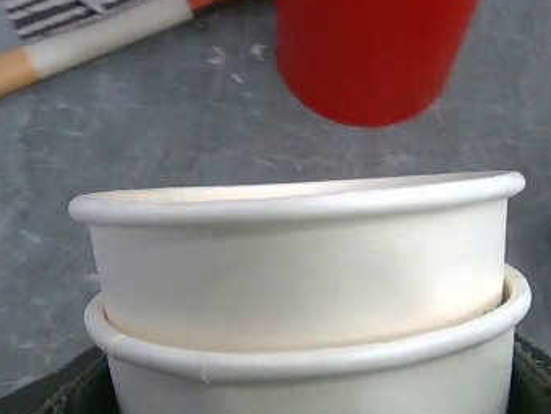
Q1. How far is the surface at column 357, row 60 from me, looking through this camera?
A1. 31.3 centimeters

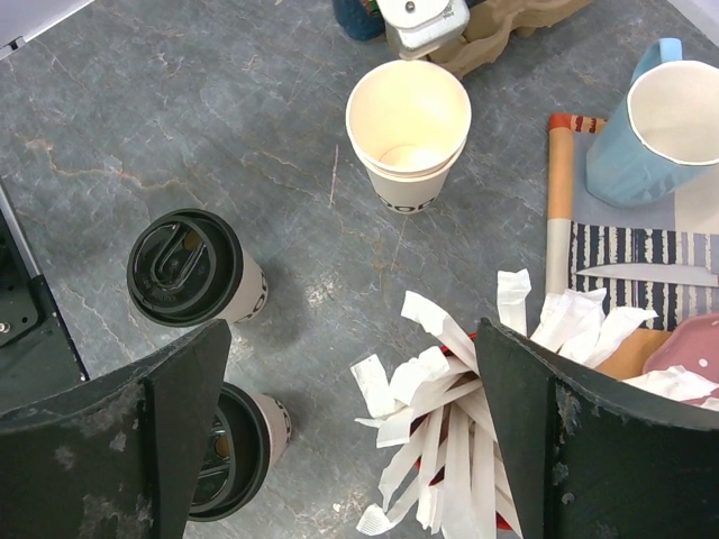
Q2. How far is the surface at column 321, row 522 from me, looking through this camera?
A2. 37.7 centimeters

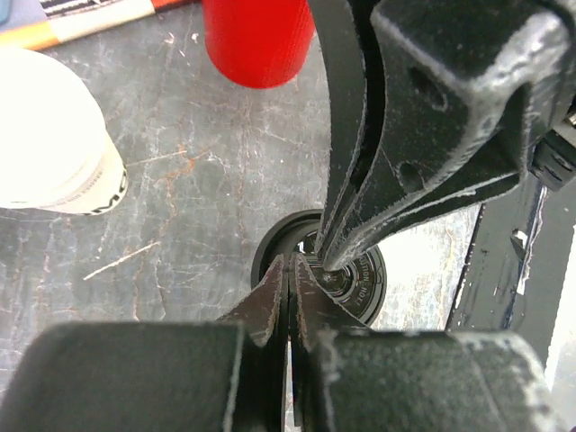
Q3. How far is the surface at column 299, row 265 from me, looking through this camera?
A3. 12.8 centimeters

